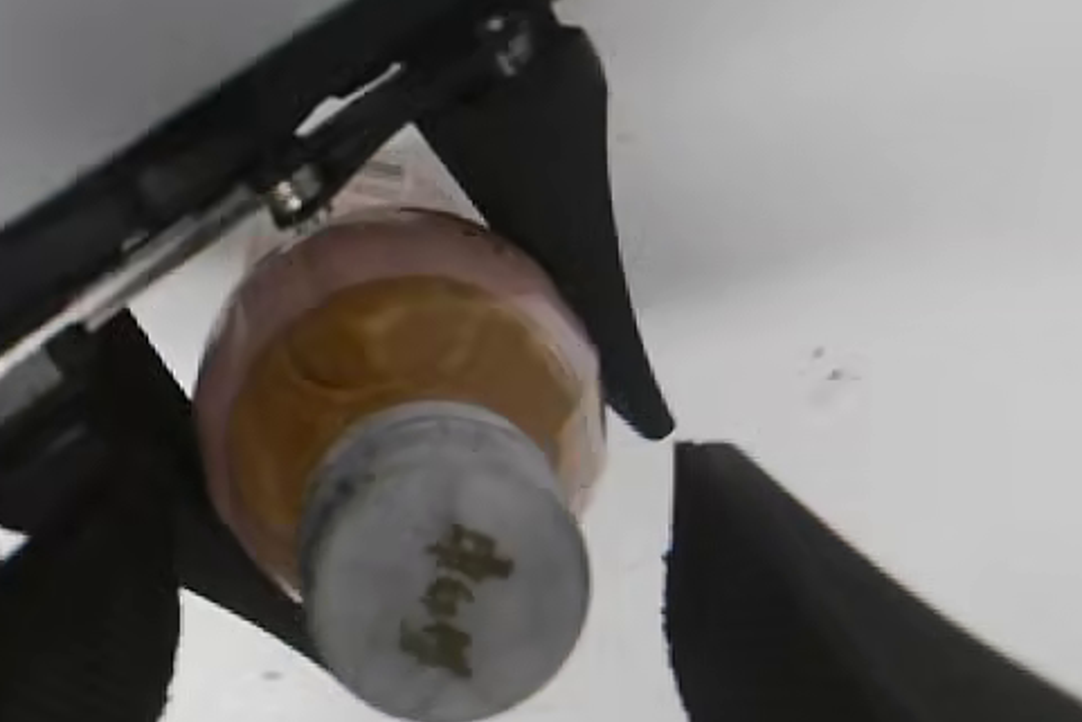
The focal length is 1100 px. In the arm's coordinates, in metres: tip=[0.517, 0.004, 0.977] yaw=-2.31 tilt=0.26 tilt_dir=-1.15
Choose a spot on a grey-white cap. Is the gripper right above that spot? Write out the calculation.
Grey-white cap: at (442, 592)
Going straight down, the gripper lands at: (431, 534)
Gap right in the picture: about -0.001 m
Gap up in the picture: about 0.000 m
Picture right, in the arm's axes = (cos(yaw), sin(yaw)) = (cos(-2.31), sin(-2.31)) = (-0.674, -0.739)
Picture up, in the arm's axes = (-sin(yaw), cos(yaw)) = (0.739, -0.674)
Move = gap right * picture right + gap up * picture up = -0.001 * (-0.674, -0.739) + 0.000 * (0.739, -0.674) = (0.001, 0.001) m
Goal = tip + move = (0.517, 0.004) + (0.001, 0.001) = (0.518, 0.005) m
Distance to move = sqrt(0.001^2 + 0.001^2) = 0.001 m
Lined up (within 0.02 m)? 0.001 < 0.02, so yes
